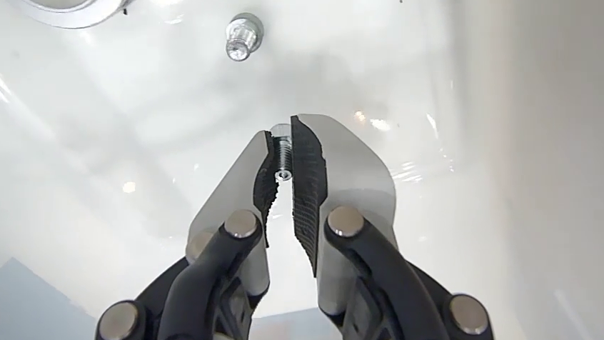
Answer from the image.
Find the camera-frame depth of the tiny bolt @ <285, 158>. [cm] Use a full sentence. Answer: The tiny bolt @ <285, 158> sits 12 centimeters from the camera.
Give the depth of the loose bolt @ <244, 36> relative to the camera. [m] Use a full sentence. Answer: The loose bolt @ <244, 36> appears at a camera distance of 0.12 meters.
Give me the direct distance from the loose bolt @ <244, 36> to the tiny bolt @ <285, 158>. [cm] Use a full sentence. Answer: The loose bolt @ <244, 36> and the tiny bolt @ <285, 158> sit about 4 centimeters from each other.
